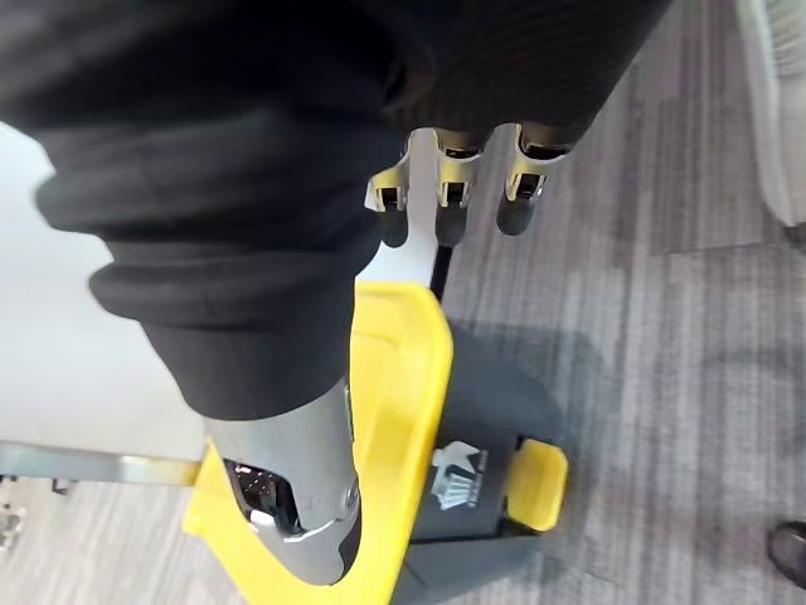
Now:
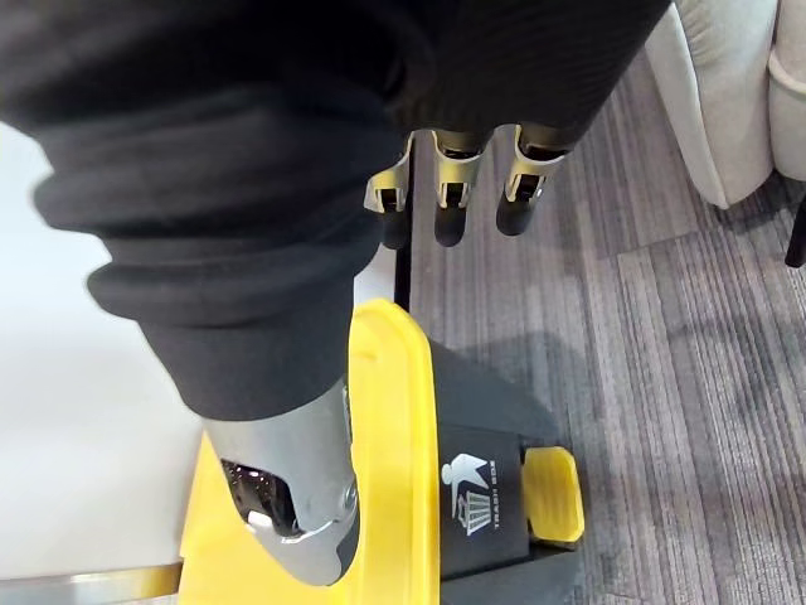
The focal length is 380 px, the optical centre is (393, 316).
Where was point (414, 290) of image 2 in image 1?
[456, 257]
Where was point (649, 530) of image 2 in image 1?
[639, 526]
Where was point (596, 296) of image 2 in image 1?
[638, 294]
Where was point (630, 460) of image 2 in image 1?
[635, 459]
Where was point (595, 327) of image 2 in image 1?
[630, 324]
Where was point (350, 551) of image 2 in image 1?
on the gripper
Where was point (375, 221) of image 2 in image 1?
on the gripper
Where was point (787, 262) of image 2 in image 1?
out of view
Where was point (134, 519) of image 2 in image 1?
[177, 423]
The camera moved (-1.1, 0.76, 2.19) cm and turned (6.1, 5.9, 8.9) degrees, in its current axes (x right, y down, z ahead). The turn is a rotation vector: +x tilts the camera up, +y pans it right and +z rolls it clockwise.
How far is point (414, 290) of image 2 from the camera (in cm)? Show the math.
Match in image 1: (456, 257)
Lens distortion: small
Corrected for the turn = (456, 257) rotated by (-6.1, -5.9, -8.9) degrees = (409, 292)
Shift in x = 409 − 414 = -5 px, too small to triangulate
Depth ≈ 88.0 cm
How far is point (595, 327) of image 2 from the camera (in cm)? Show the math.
Match in image 1: (630, 324)
Lens distortion: small
Corrected for the turn = (630, 324) rotated by (-6.1, -5.9, -8.9) degrees = (581, 331)
Shift in x = 581 − 595 = -14 px
Pixels from centre = 581 − 393 = 188 px
Depth = (focal length × move right − pixels from centre × move ahead) ÷ shift = (380 × (-1.1) − 188 × 2.19) ÷ (-14) = (-418 − 411.72) ÷ (-14) = -829.72 ÷ (-14) = 59.3 cm
